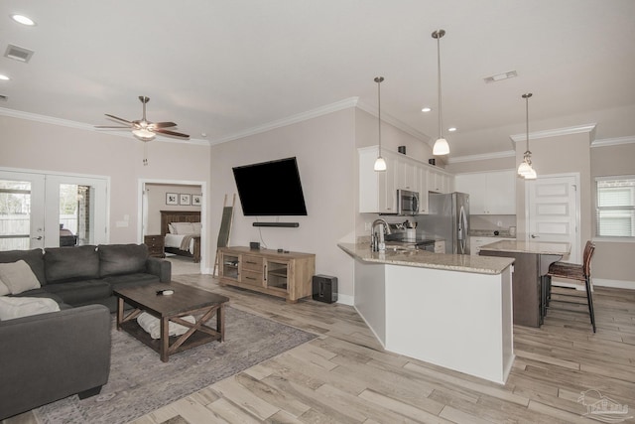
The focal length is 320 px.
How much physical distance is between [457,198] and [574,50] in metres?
3.15

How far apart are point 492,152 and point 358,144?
14.7 feet

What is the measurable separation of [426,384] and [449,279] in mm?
834

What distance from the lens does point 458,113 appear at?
508 cm

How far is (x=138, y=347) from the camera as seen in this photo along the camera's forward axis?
3129mm

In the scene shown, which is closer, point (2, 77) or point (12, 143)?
point (2, 77)

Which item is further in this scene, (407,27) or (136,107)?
(136,107)

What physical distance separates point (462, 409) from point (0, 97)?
6.61 metres

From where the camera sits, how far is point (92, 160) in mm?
5793

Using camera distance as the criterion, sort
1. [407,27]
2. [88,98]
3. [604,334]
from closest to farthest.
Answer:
[407,27] < [604,334] < [88,98]

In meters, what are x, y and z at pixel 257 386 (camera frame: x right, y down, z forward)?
(-0.45, 1.32, 2.42)

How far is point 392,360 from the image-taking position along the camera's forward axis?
2818mm

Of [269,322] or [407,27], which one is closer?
[407,27]

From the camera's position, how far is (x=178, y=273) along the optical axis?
7055 millimetres

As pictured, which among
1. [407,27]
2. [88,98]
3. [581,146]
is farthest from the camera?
[581,146]

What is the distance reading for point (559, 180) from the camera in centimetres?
570

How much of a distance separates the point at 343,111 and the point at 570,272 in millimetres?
3585

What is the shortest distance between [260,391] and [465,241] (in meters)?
4.99

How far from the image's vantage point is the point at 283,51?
325 cm

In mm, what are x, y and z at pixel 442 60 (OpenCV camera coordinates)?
(1330, -1622, 3410)

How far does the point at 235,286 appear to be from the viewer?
5.71 meters

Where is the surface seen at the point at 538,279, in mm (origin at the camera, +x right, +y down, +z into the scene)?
(2565, 784, 3709)

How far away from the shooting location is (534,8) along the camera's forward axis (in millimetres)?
2562
